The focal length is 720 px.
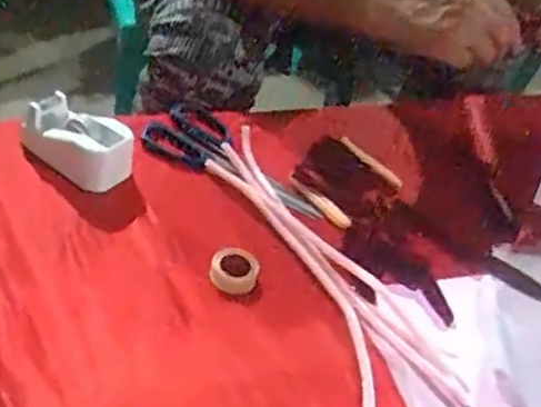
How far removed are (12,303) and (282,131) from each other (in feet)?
1.025

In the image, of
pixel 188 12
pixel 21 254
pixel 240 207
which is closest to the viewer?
pixel 21 254

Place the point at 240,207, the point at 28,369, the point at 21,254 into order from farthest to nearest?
the point at 240,207
the point at 21,254
the point at 28,369

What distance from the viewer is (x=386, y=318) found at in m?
0.538

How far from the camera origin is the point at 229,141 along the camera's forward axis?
0.667 metres

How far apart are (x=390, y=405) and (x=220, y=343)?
0.403ft

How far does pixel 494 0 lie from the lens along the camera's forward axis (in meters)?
0.601

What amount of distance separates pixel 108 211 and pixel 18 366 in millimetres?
157

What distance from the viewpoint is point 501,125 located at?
2.787ft

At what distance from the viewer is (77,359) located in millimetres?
486

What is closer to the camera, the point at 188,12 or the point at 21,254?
the point at 21,254

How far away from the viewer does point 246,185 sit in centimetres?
62.8

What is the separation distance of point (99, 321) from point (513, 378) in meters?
0.290

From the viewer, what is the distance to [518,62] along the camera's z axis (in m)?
0.779

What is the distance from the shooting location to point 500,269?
1.978 ft

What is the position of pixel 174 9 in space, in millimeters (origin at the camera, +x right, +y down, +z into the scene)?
(-101, -205, 752)

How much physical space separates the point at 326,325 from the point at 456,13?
296 mm

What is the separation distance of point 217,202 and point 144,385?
0.630ft

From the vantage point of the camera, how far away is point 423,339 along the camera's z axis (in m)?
0.525

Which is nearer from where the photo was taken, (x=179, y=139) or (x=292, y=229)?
(x=292, y=229)

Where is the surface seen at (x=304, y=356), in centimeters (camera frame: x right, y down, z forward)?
(2.4, 10.7, 51.6)

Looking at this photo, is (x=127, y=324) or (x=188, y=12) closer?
(x=127, y=324)

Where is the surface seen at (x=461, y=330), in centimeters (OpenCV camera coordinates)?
(13.9, 9.3, 54.8)
